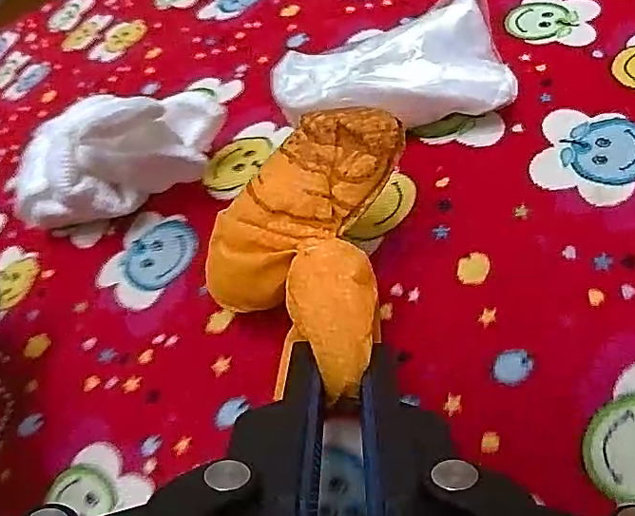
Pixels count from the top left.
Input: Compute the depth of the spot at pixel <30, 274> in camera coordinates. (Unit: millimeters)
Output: 211
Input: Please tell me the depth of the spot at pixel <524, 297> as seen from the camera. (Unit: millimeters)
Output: 140
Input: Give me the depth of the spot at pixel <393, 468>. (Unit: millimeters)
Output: 79
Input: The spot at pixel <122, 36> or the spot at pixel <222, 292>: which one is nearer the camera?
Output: spot at pixel <222, 292>
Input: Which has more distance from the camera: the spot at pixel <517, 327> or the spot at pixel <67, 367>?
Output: spot at pixel <67, 367>
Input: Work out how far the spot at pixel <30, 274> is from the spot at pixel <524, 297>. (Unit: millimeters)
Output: 178
